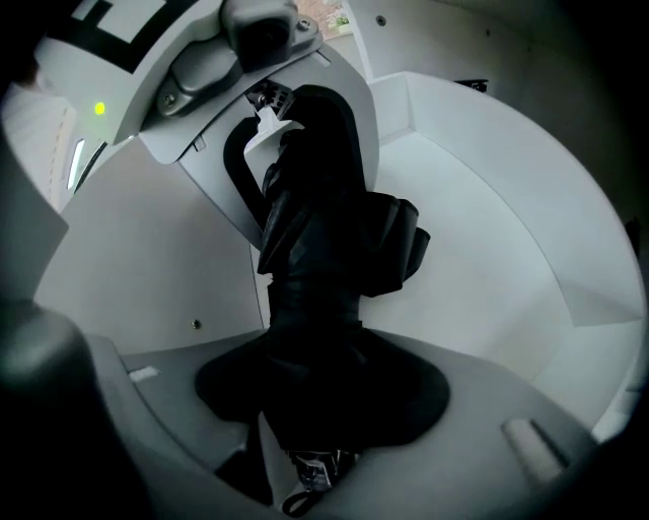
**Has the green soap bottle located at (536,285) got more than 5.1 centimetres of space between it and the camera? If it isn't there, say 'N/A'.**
N/A

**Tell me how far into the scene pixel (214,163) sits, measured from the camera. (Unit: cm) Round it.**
Around 7 centimetres.

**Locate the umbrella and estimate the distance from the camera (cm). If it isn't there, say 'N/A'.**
(314,244), 9 centimetres

